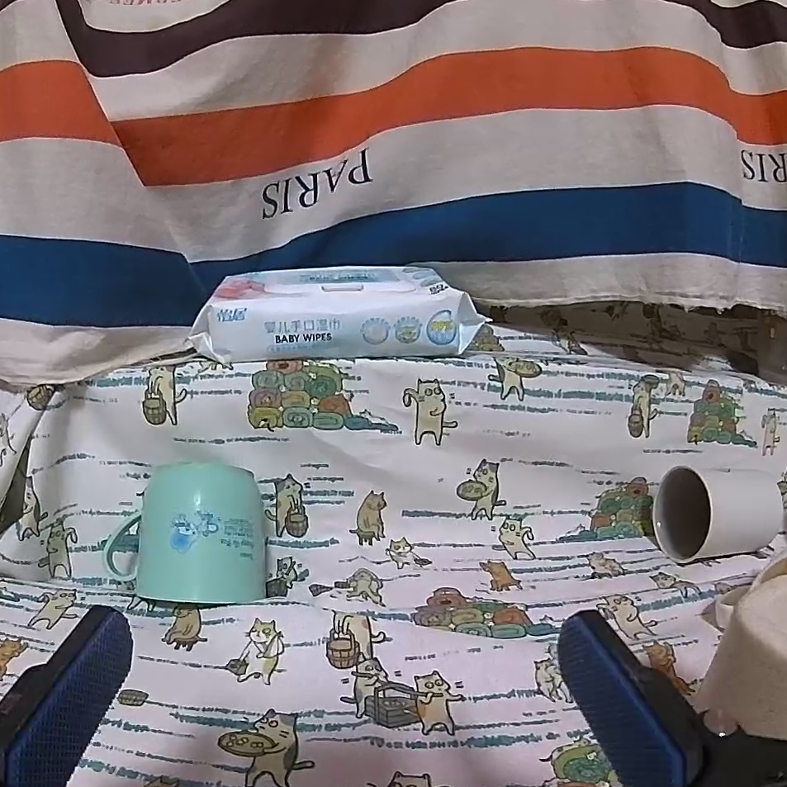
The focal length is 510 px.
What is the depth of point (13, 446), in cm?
32.2
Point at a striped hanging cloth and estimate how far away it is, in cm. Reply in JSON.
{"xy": [344, 120], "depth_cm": 38.4}
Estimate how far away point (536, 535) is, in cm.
41.8
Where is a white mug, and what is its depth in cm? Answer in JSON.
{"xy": [720, 512], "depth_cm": 32.0}
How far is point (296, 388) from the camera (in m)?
0.366
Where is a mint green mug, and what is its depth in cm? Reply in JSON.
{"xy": [200, 533], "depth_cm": 30.7}
